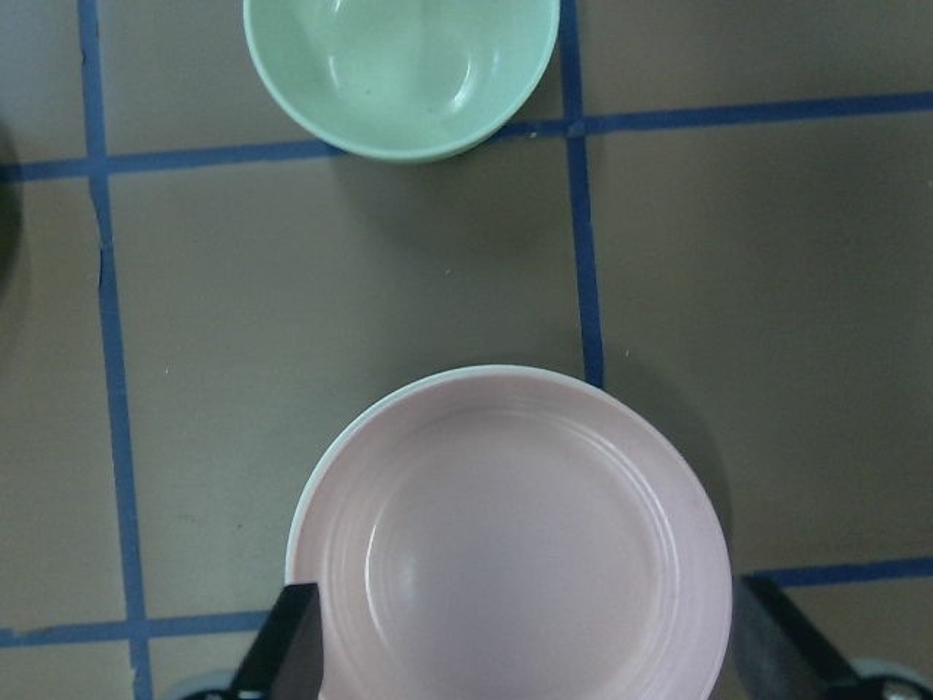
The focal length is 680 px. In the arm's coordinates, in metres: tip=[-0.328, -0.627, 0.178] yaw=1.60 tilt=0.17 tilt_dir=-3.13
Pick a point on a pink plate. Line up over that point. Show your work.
Pink plate: pixel (503, 538)
Where the gripper would land: (498, 488)
Error right in the image ≈ 0.002 m
Error up in the image ≈ -0.025 m
Image right, in the arm's axes = (cos(yaw), sin(yaw)) = (cos(1.60), sin(1.60)) = (-0.029, 1.000)
Image up, in the arm's axes = (-sin(yaw), cos(yaw)) = (-1.000, -0.029)
Move = error right × image right + error up × image up = 0.002 × (-0.029, 1.000) + (-0.025) × (-1.000, -0.029) = (0.025, 0.003) m
New position = tip + move = (-0.328, -0.627) + (0.025, 0.003) = (-0.303, -0.624) m
Distance to move = √(0.025² + 0.003²) = 0.025 m
Already lined up (within 0.02 m)? 0.025 ≥ 0.02, so no
